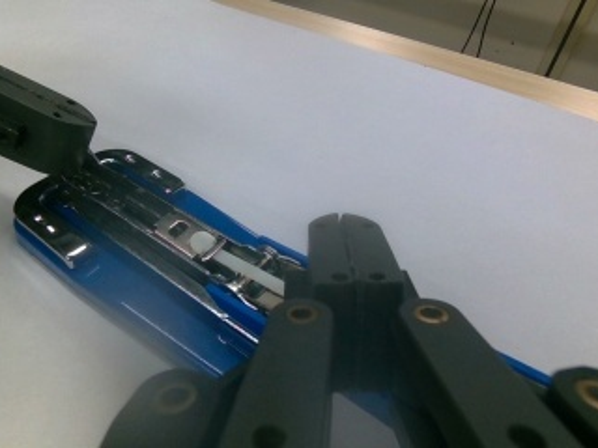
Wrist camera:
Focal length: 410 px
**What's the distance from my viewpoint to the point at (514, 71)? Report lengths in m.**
0.341 meters.

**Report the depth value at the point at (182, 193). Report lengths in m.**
0.163 meters.

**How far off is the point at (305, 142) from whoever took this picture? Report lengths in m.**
0.216 meters.

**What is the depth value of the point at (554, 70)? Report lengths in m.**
1.141 meters.

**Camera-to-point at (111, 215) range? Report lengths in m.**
0.141 meters.

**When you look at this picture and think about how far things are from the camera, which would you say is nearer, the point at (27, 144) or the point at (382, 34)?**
The point at (27, 144).

